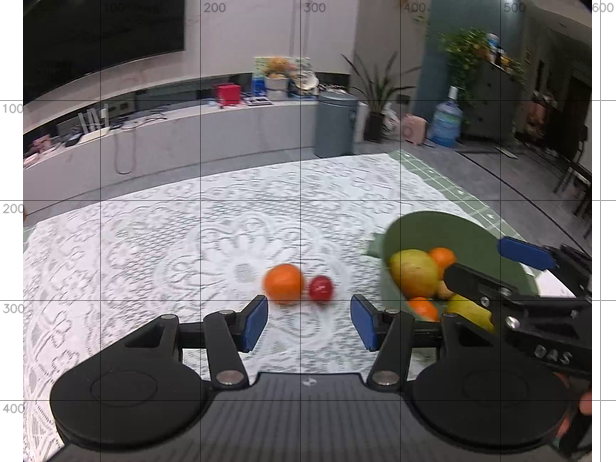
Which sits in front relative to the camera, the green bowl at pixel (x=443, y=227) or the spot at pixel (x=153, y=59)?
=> the green bowl at pixel (x=443, y=227)
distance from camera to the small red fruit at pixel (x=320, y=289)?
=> about 29.1 centimetres
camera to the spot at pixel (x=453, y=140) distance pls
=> about 212.5 centimetres
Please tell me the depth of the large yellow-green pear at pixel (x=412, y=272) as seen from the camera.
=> about 27.4 centimetres
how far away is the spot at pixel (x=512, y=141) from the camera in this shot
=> about 270.6 centimetres
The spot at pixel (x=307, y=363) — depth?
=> about 24.4 centimetres
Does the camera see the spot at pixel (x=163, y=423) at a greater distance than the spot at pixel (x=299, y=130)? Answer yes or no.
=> no
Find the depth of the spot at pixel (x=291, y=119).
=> about 154.0 centimetres
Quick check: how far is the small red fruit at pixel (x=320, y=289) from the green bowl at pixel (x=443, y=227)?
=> about 18.5 centimetres
